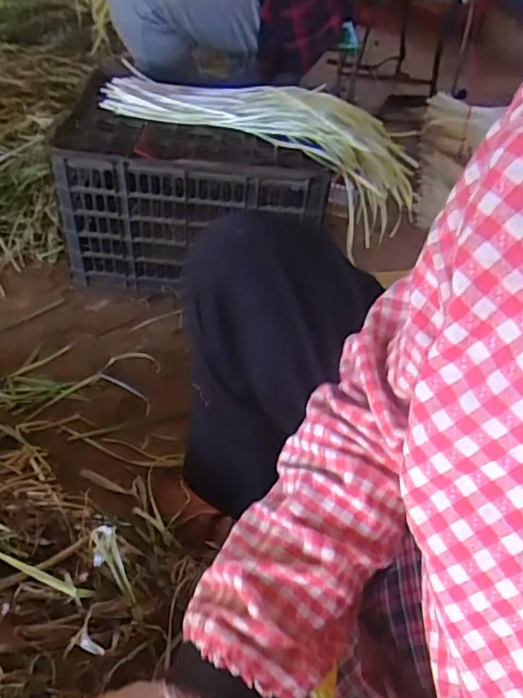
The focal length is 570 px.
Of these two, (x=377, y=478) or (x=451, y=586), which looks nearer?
(x=451, y=586)

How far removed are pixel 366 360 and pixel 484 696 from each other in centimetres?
18.3

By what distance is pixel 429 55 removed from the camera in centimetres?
227.3

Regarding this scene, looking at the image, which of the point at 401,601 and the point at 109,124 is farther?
the point at 109,124

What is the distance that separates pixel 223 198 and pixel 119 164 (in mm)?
178

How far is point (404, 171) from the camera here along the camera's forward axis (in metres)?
1.150

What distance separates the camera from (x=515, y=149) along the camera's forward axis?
21.4 cm

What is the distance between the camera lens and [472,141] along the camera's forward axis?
155.2cm

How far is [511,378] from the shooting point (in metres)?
0.213

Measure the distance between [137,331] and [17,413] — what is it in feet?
0.868

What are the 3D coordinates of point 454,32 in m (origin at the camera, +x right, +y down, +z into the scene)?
(0.613, -0.997, 2.017)

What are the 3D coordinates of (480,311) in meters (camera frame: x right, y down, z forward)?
(0.080, -0.012, 0.217)

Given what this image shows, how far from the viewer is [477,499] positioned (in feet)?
0.760

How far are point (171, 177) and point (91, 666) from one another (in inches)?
29.97

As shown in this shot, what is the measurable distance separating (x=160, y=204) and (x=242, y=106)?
0.854 ft

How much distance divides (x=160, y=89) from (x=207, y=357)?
81.3 cm

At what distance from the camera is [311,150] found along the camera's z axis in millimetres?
1044

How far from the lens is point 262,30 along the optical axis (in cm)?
137.3

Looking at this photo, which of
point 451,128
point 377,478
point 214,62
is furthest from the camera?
point 214,62

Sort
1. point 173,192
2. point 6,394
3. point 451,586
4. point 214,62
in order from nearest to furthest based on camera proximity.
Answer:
point 451,586 → point 6,394 → point 173,192 → point 214,62

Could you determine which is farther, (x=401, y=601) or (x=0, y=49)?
(x=0, y=49)

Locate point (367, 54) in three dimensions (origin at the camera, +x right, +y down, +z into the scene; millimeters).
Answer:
(364, -1012, 2171)

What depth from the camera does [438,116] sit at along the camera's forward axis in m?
1.572
